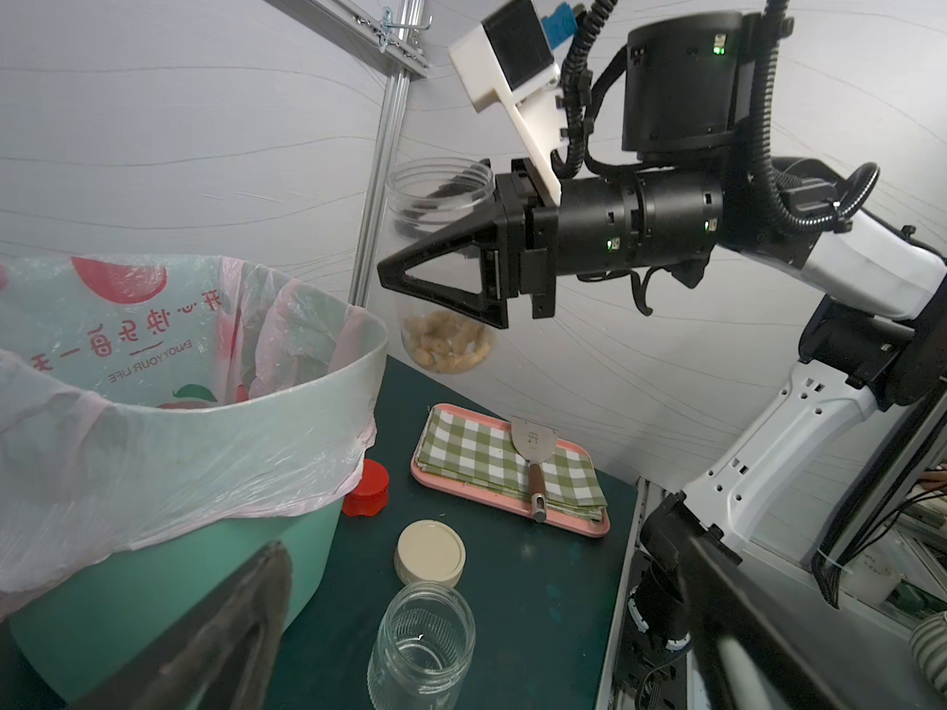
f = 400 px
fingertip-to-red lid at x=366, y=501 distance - 17 inches
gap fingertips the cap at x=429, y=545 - 16 inches
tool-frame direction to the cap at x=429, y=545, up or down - down
